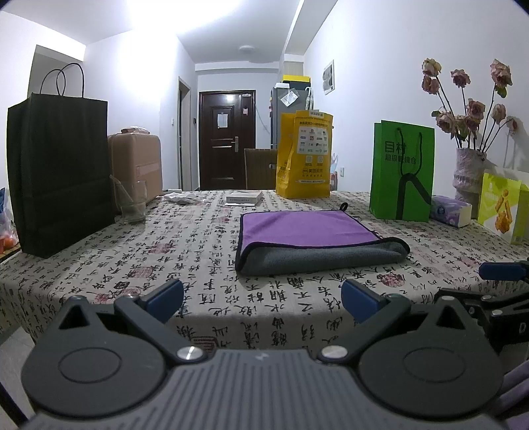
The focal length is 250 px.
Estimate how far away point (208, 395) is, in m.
0.043
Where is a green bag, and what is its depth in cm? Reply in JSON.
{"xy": [402, 172], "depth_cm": 59.2}
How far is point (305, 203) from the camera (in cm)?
79.4
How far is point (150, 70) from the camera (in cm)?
252.7
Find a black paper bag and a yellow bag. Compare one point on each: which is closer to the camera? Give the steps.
Black paper bag: at (60, 172), depth ≈ 37.3 cm
Yellow bag: at (304, 155), depth ≈ 81.2 cm
Depths: 37.3 < 81.2
Answer: black paper bag
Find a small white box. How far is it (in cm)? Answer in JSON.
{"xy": [245, 197], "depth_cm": 77.1}
